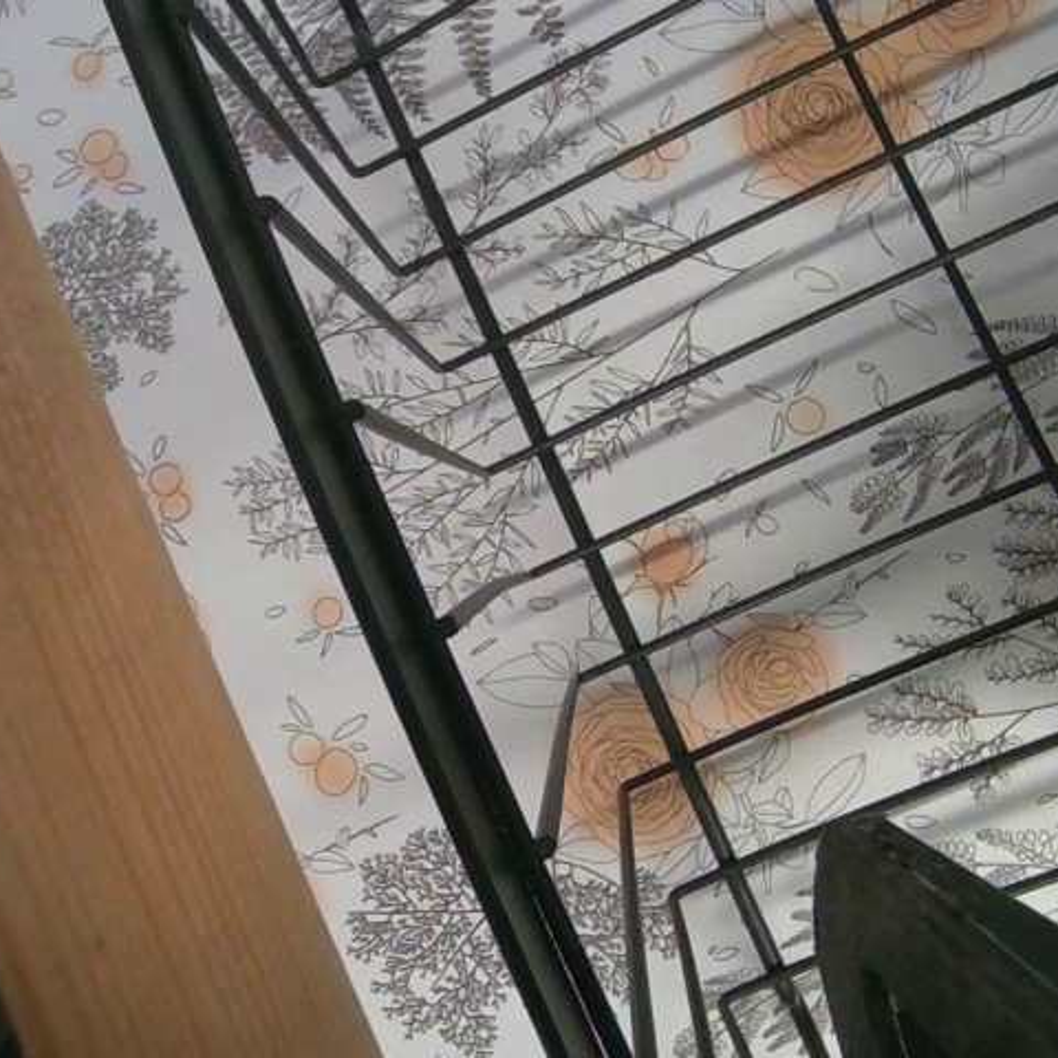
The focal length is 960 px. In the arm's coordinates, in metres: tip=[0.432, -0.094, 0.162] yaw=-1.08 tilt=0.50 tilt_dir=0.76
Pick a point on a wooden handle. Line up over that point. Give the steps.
Wooden handle: at (87, 772)
Where the gripper would land: (463, 871)
Error right in the picture ≈ -0.018 m
Error up in the picture ≈ 0.017 m
Picture right, in the arm's axes = (cos(yaw), sin(yaw)) = (cos(-1.08), sin(-1.08)) = (0.471, -0.882)
Picture up, in the arm's axes = (-sin(yaw), cos(yaw)) = (0.882, 0.471)
Move = error right × picture right + error up × picture up = -0.018 × (0.471, -0.882) + 0.017 × (0.882, 0.471) = (0.007, 0.024) m
Target = tip + move = (0.432, -0.094) + (0.007, 0.024) = (0.439, -0.070) m
Distance to move = √(0.007² + 0.024²) = 0.025 m
Lined up to begin with (within 0.02 m)? 0.025 ≥ 0.02, so no
